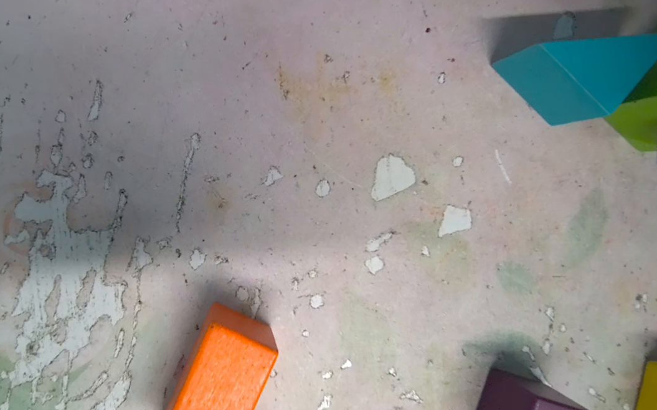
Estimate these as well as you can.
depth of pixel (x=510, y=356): 21.4 centimetres.
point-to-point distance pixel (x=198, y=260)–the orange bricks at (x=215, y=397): 5.2 centimetres.
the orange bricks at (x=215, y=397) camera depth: 15.4 centimetres.
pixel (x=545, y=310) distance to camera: 21.7 centimetres.
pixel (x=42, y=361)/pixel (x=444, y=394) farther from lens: Pixel (x=444, y=394).
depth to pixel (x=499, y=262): 20.9 centimetres.
